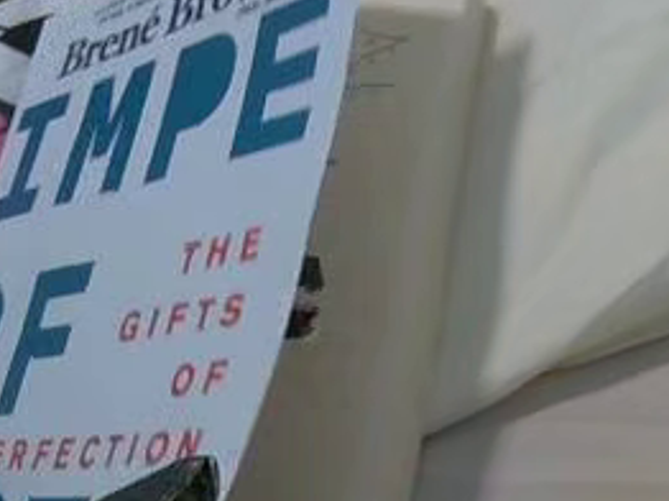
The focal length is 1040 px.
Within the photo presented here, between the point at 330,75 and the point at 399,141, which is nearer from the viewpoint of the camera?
the point at 330,75

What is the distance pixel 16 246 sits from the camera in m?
0.295

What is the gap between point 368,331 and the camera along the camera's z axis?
0.247m

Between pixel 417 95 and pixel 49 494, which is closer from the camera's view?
pixel 49 494

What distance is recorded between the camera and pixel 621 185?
0.793 feet

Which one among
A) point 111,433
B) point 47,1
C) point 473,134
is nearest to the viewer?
point 111,433

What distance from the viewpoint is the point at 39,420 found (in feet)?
0.826

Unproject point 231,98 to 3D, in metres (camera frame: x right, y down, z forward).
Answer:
(-0.024, -0.035, 0.257)

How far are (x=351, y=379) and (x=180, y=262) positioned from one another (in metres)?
0.047

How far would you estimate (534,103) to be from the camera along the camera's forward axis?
26.1cm

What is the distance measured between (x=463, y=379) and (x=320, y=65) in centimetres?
7.8

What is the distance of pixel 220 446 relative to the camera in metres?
0.201

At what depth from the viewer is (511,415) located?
0.787ft

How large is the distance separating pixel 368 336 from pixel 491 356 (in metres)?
0.029

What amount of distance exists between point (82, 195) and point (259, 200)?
72 millimetres

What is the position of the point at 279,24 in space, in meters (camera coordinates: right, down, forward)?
(-0.012, -0.052, 0.255)

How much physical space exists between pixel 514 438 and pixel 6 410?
0.124 metres

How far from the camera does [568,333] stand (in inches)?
9.33

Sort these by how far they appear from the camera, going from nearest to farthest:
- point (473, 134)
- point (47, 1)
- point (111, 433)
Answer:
point (111, 433)
point (473, 134)
point (47, 1)

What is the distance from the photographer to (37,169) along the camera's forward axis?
0.308 meters

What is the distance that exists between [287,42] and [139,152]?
5.1 cm

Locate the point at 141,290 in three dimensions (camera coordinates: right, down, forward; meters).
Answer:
(-0.044, 0.010, 0.247)

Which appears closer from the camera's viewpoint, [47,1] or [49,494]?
[49,494]
